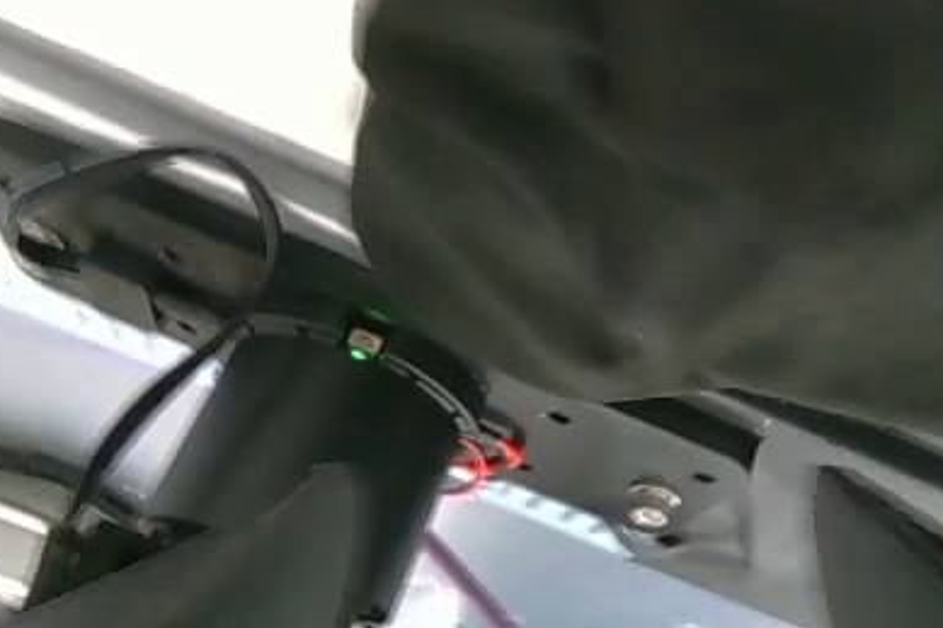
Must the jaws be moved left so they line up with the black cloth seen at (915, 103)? No
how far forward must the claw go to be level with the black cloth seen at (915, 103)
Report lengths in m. Roughly 0.031 meters
